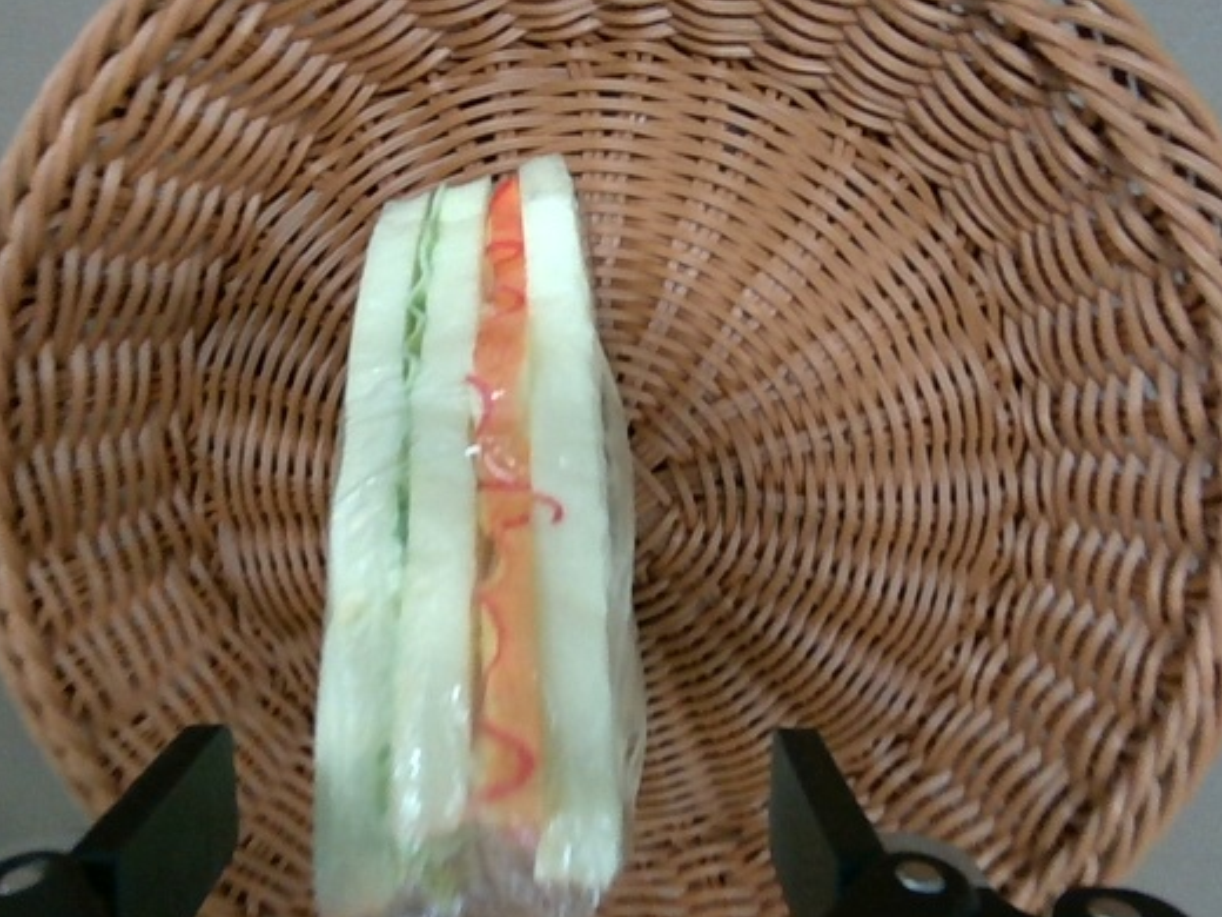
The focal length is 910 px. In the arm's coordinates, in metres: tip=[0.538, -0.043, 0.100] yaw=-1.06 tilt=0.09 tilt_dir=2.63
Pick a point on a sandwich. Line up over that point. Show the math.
Sandwich: at (475, 605)
Going straight down, the gripper lands at: (509, 741)
Gap right in the image ≈ -0.004 m
Gap up in the image ≈ 0.029 m
Image right, in the arm's axes = (cos(yaw), sin(yaw)) = (cos(-1.06), sin(-1.06)) = (0.489, -0.872)
Image up, in the arm's axes = (-sin(yaw), cos(yaw)) = (0.872, 0.489)
Move = gap right · image right + gap up · image up = -0.004 · (0.489, -0.872) + 0.029 · (0.872, 0.489) = (0.023, 0.018) m
Target = tip + move = (0.538, -0.043) + (0.023, 0.018) = (0.561, -0.025) m
Length of the move = √(0.023² + 0.018²) = 0.029 m
Lined up before moving (within 0.02 m)? 0.029 ≥ 0.02, so no
